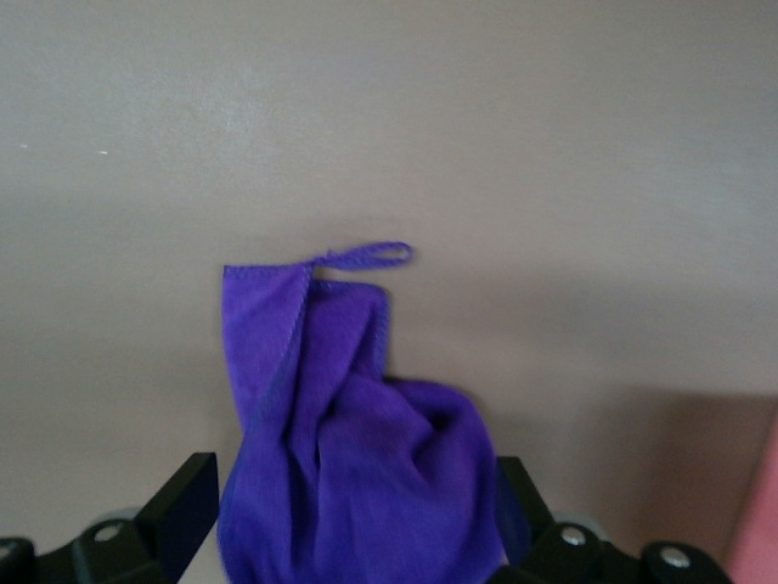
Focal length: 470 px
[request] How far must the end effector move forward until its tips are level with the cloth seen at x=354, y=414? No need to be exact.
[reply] 0.06 meters ahead.
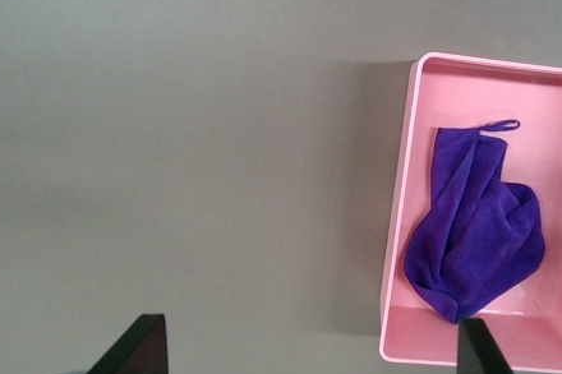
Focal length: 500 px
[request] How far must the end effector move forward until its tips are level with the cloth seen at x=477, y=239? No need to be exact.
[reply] 0.40 meters ahead.
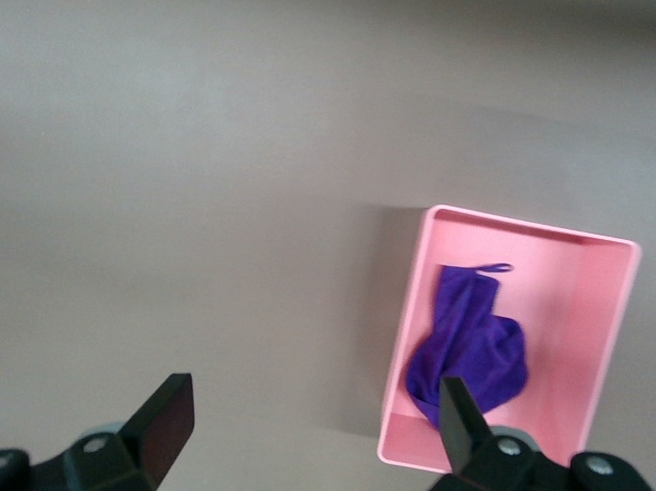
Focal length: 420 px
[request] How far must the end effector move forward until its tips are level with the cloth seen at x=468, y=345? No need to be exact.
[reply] 0.39 meters ahead.
